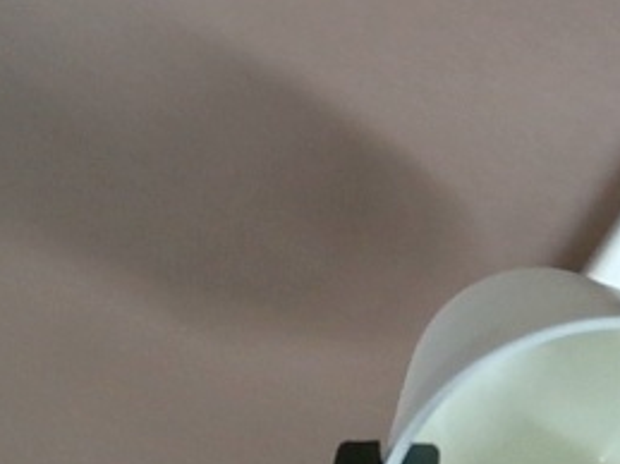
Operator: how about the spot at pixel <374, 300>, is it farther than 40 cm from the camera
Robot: nope
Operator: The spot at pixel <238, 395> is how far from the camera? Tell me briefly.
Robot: 28.8 cm or so.
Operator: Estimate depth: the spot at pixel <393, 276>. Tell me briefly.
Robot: The camera is 27.8 cm from the spot at pixel <393, 276>.
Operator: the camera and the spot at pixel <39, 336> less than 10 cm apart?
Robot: nope
